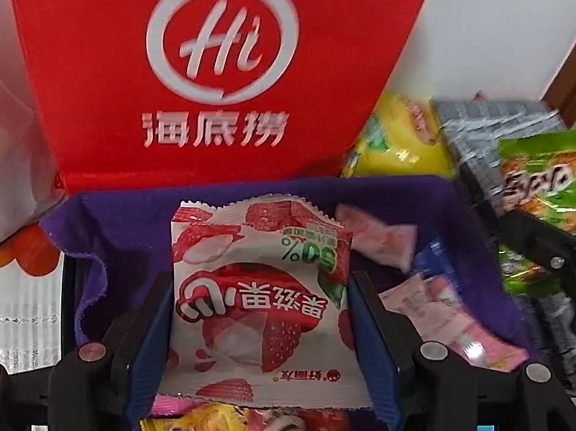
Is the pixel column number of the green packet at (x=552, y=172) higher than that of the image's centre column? yes
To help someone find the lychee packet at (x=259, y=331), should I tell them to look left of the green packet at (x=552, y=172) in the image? yes
